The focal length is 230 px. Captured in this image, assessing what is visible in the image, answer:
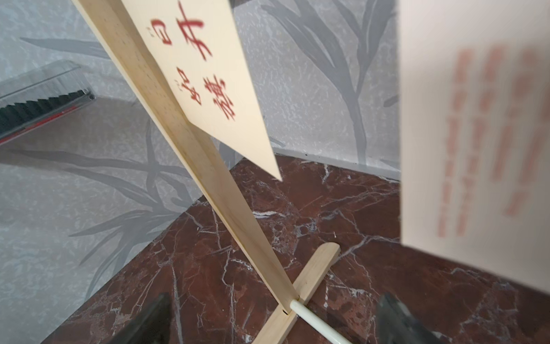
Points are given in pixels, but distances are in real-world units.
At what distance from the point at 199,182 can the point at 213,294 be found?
0.304 m

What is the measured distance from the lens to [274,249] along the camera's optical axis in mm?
437

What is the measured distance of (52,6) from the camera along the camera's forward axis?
0.434 meters

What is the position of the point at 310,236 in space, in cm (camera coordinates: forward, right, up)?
(43.0, 6.4, -11.1)

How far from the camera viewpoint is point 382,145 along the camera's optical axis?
487 millimetres

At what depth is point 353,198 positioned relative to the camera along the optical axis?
460mm

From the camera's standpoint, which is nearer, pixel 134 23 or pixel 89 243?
pixel 134 23

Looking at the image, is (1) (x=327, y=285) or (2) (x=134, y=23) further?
(1) (x=327, y=285)

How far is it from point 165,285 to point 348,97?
509 millimetres

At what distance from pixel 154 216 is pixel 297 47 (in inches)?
21.42

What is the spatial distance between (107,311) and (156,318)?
53.0 centimetres

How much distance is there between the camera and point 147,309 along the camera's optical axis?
8.1cm

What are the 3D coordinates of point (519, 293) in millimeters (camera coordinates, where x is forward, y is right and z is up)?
(273, 282, -130)

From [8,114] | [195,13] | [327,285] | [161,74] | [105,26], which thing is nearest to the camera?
[195,13]

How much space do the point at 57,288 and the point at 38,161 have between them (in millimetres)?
274

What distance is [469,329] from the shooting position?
0.265 m

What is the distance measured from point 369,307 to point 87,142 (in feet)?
2.044

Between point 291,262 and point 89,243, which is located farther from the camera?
point 89,243

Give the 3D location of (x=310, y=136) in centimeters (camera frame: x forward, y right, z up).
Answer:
(61.1, 9.3, 8.6)

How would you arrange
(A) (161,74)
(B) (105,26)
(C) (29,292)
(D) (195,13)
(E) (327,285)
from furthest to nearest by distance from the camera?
(C) (29,292) → (E) (327,285) → (A) (161,74) → (B) (105,26) → (D) (195,13)

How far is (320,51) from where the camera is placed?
449mm

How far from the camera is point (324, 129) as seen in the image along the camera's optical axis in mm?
564

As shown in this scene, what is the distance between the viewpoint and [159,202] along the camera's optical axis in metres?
0.643
